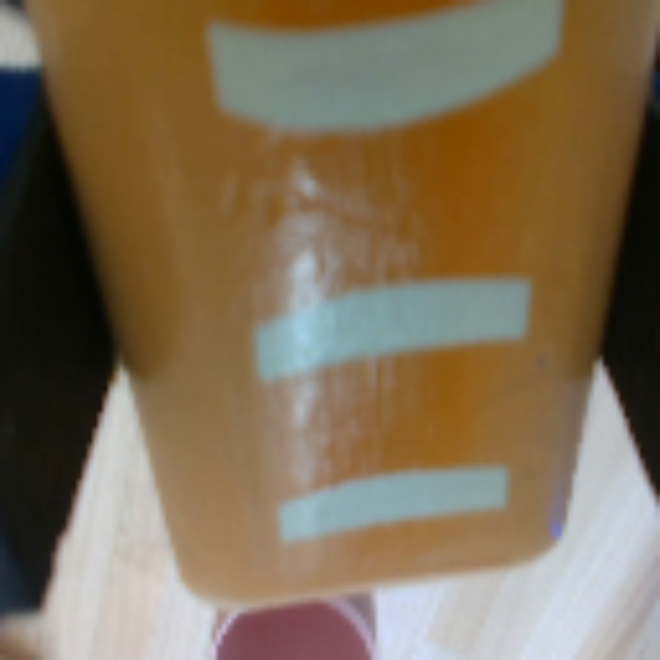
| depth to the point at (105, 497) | 38.3 centimetres |
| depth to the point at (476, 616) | 41.7 centimetres |
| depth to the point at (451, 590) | 41.0 centimetres |
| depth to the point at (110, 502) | 38.5 centimetres |
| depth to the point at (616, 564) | 40.0 centimetres |
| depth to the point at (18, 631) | 42.6 centimetres |
